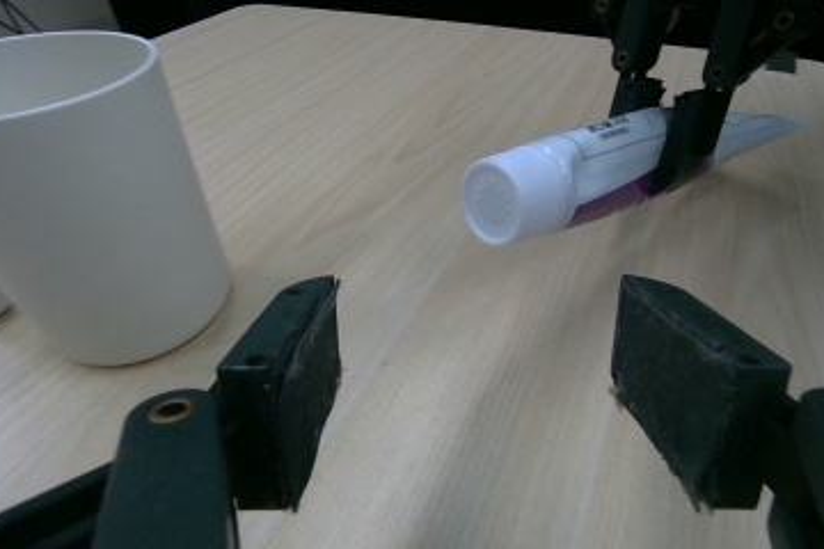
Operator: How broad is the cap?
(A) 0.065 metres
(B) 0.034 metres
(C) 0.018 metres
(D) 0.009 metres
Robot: B
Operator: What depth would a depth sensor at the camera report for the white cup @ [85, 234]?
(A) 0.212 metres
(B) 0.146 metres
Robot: B
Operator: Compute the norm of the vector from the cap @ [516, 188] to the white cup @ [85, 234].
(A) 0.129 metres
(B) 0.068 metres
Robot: A
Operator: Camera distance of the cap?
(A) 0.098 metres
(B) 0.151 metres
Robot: B
